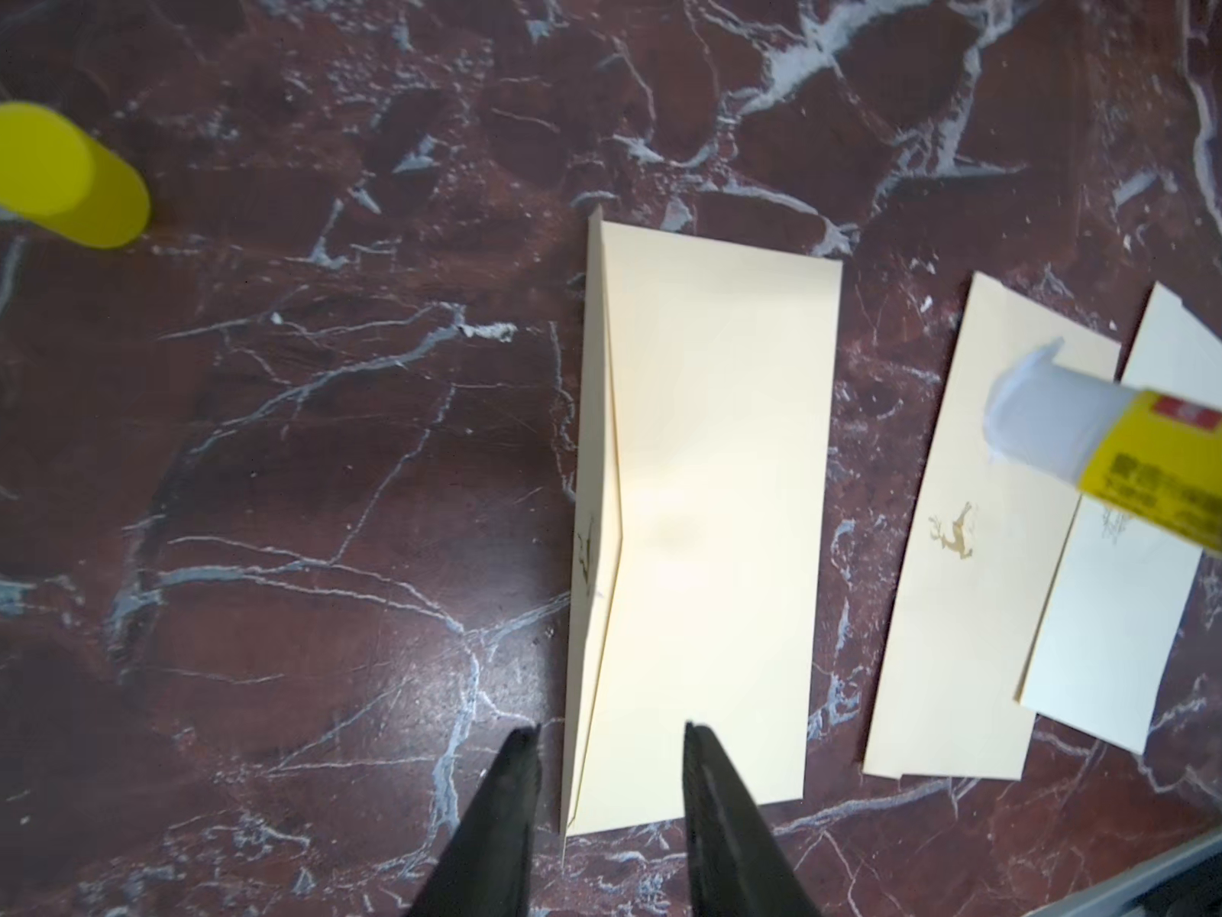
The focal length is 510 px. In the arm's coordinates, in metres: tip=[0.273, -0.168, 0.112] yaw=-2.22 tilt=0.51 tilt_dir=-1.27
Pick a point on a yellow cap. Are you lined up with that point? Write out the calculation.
Yellow cap: at (56, 176)
Spot straight below the gripper: (524, 588)
Gap right in the picture ≈ -0.116 m
Gap up in the picture ≈ 0.114 m
Picture right, in the arm's axes = (cos(yaw), sin(yaw)) = (cos(-2.22), sin(-2.22)) = (-0.605, -0.797)
Picture up, in the arm's axes = (-sin(yaw), cos(yaw)) = (0.797, -0.605)
Move = gap right * picture right + gap up * picture up = -0.116 * (-0.605, -0.797) + 0.114 * (0.797, -0.605) = (0.161, 0.023) m
Target = tip + move = (0.273, -0.168) + (0.161, 0.023) = (0.434, -0.145) m
Length of the move = sqrt(0.161^2 + 0.023^2) = 0.163 m
Lined up (within 0.02 m)? 0.163 >= 0.02, so no
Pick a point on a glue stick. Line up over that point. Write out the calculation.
Glue stick: at (1145, 447)
Spot straight below the gripper: (524, 588)
Gap right in the picture ≈ 0.111 m
Gap up in the picture ≈ 0.051 m
Picture right, in the arm's axes = (cos(yaw), sin(yaw)) = (cos(-2.22), sin(-2.22)) = (-0.605, -0.797)
Picture up, in the arm's axes = (-sin(yaw), cos(yaw)) = (0.797, -0.605)
Move = gap right * picture right + gap up * picture up = 0.111 * (-0.605, -0.797) + 0.051 * (0.797, -0.605) = (-0.027, -0.119) m
Target = tip + move = (0.273, -0.168) + (-0.027, -0.119) = (0.246, -0.287) m
Length of the move = sqrt((-0.027)^2 + (-0.119)^2) = 0.122 m
Lined up already (within 0.02 m)? 0.122 >= 0.02, so no
